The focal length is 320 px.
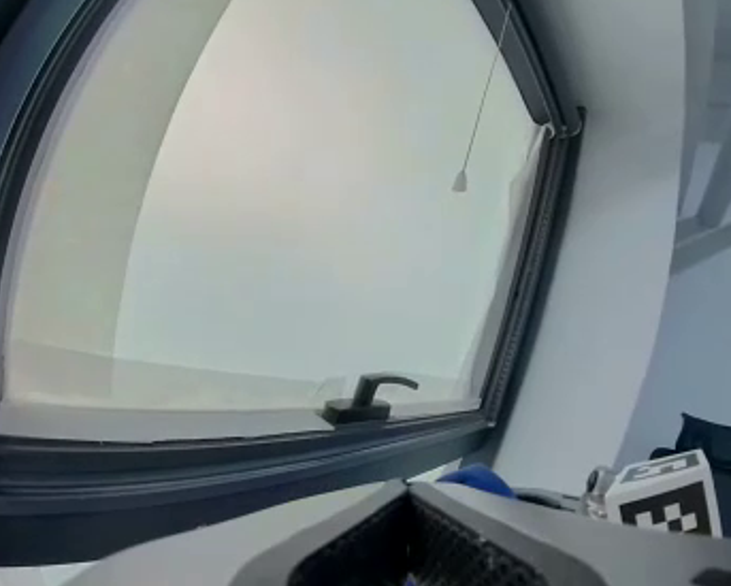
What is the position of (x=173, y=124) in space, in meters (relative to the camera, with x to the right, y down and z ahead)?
(-0.160, -0.140, 0.238)

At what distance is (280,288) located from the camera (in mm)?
339

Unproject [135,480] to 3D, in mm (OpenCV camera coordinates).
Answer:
(-177, 136, 195)

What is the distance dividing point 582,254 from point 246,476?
0.778 m

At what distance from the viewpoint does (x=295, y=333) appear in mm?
362

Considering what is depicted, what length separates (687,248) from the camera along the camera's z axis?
1192 millimetres

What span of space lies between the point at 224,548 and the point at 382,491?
5.0 centimetres

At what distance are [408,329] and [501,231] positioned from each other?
347 mm

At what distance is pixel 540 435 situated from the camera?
61.8 cm

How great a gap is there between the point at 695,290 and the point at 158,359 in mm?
2017

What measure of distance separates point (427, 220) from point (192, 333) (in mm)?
356

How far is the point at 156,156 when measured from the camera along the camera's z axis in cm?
23.4

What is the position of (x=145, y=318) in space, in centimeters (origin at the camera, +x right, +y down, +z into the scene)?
(-18.8, 1.9, 25.1)

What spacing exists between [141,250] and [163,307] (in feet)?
0.170

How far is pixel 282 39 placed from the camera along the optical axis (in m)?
0.279

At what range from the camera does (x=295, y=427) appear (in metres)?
0.333

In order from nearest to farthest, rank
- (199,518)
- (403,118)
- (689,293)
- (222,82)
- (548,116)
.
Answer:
1. (199,518)
2. (222,82)
3. (403,118)
4. (548,116)
5. (689,293)

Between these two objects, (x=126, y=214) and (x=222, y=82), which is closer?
(x=126, y=214)

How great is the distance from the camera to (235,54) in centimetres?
25.4

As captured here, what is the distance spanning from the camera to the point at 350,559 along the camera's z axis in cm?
6.9

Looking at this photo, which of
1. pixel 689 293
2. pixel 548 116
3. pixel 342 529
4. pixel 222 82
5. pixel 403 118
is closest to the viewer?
pixel 342 529

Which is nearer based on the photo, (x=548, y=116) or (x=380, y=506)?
(x=380, y=506)

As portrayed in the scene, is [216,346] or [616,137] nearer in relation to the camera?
[216,346]
